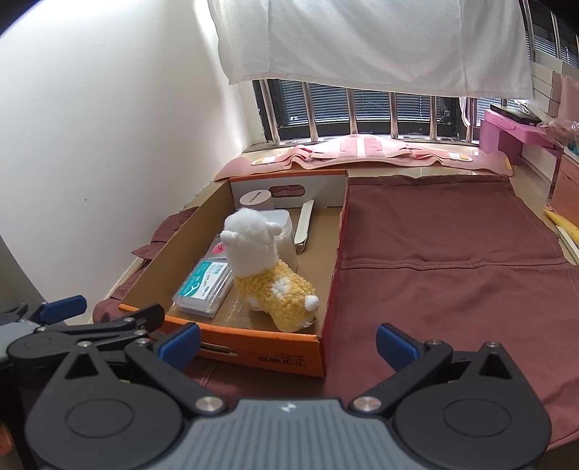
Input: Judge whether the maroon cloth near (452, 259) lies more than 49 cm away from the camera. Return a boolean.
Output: False
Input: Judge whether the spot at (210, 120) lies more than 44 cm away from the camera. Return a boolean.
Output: True
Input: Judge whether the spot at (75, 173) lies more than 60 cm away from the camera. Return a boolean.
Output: False
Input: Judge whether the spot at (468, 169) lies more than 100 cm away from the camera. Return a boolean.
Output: False
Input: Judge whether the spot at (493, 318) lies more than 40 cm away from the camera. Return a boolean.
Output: False
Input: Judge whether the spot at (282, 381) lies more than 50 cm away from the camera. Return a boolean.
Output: False
